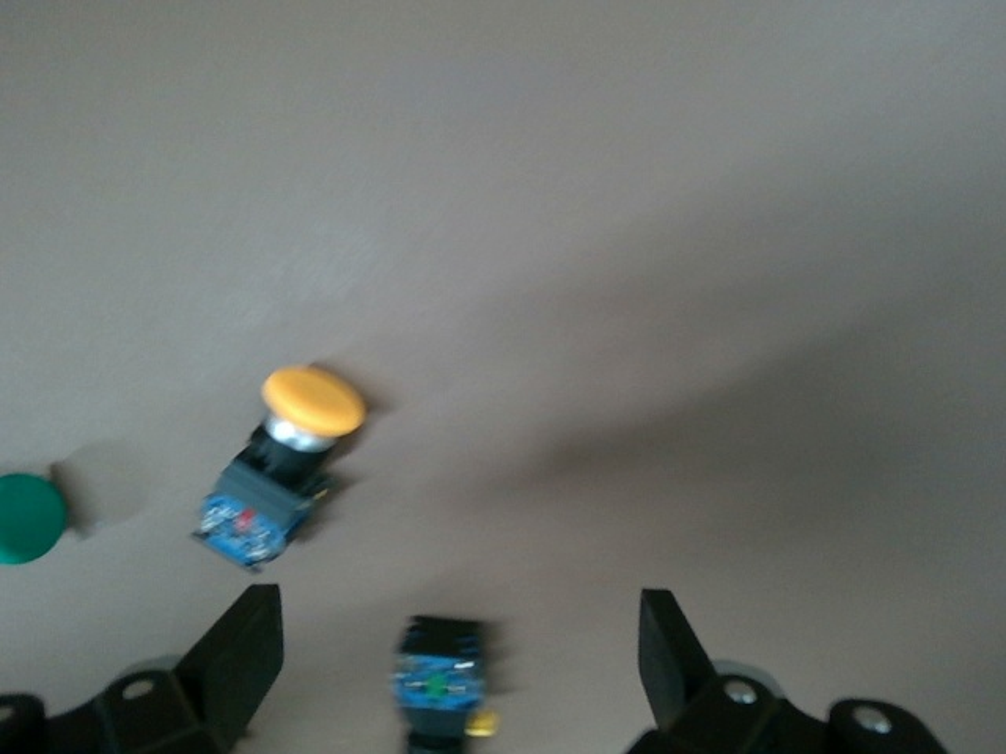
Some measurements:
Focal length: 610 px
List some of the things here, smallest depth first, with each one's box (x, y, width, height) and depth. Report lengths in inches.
- yellow push button switch: [263, 366, 103, 72]; 9.3 in
- green round button: [0, 474, 66, 90]; 10.5 in

